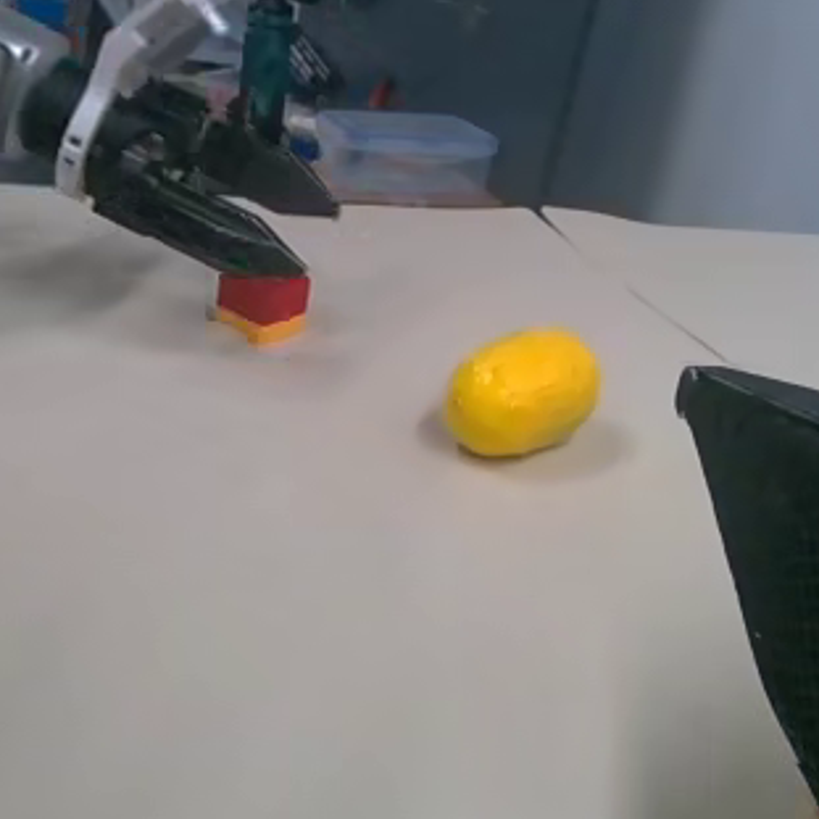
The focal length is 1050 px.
Input: Would a 0.02 m slot accommodate the yellow fruit at <528, 388> widthwise?
Output: No.
Input: Give the true size of the yellow fruit at <528, 388> along its longest axis. Use a full sentence.
Output: The estimated length of the yellow fruit at <528, 388> is 0.062 m.
